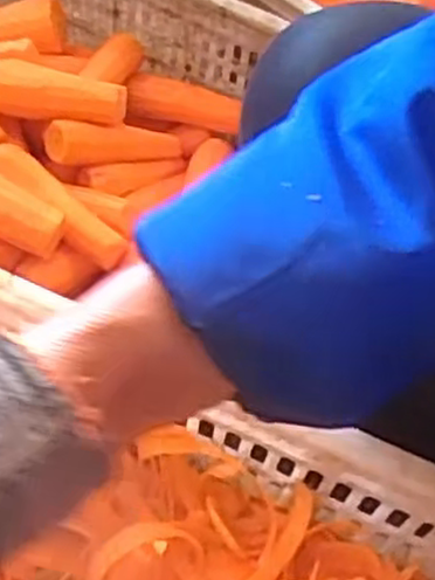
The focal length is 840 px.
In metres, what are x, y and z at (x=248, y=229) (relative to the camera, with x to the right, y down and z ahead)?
(0.010, -0.021, 0.288)

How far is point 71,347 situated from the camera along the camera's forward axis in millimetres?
273

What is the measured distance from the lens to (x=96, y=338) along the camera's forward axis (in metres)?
0.273

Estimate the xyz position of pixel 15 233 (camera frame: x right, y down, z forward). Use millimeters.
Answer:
(-160, -45, 661)

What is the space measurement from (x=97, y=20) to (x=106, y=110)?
0.146 metres

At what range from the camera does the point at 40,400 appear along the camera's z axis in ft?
0.843

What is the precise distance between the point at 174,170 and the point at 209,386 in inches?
20.46

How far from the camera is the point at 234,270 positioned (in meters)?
0.282

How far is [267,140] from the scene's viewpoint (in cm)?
31.3

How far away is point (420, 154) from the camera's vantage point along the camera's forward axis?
0.294 m

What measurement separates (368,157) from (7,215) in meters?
0.419

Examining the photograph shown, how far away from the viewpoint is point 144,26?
783 millimetres

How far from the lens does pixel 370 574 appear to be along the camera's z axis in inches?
21.72

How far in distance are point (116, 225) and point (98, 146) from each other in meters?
0.081

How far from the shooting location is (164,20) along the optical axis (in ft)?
2.510

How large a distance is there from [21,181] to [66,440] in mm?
470

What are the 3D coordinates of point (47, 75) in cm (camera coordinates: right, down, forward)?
(-14.8, -18.6, 71.2)
